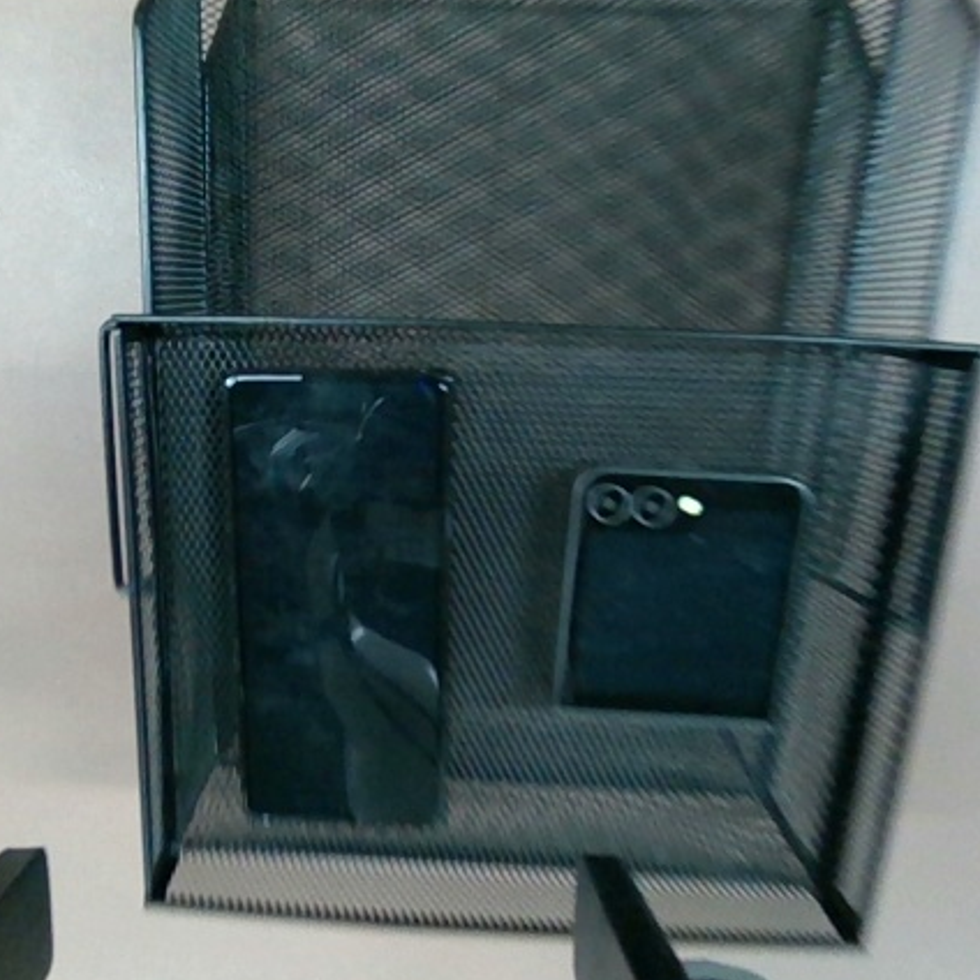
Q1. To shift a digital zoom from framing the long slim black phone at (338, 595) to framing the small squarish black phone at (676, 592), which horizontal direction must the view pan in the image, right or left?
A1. right

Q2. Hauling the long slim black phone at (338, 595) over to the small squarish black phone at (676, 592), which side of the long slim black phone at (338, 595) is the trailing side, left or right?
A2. left

